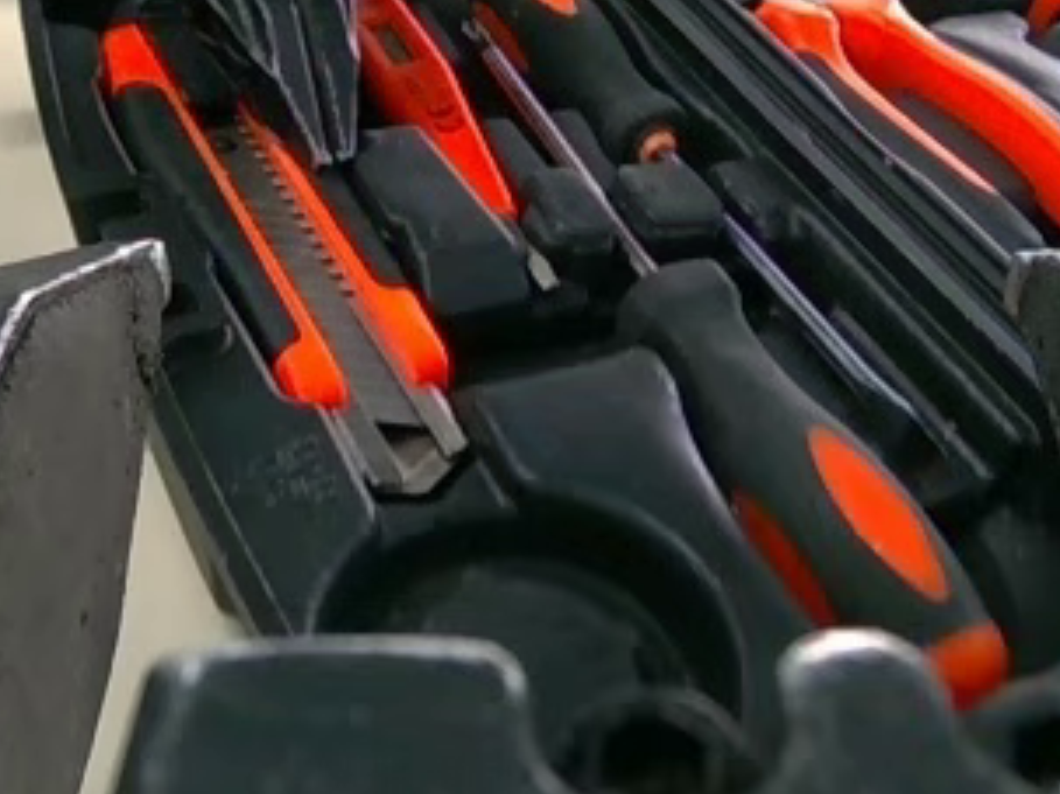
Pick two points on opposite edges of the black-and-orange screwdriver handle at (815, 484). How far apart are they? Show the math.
Actual size ≈ 2.4 cm
Edge pixels: (748, 537), (864, 447)
Size in pixels = √((864 - 748)² + (537 - 447)²) = 147 px
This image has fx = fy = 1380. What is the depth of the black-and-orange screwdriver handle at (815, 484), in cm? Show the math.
Distance = focal length · actual size / size in pixels = 1380 · 2.4 / 147 = 22.5 cm
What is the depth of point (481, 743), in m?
0.050
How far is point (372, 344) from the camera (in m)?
0.233
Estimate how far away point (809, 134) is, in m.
0.283
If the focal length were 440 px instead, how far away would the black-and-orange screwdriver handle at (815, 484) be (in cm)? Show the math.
Distance = focal length · actual size / size in pixels = 440 · 2.4 / 147 = 7.2 cm
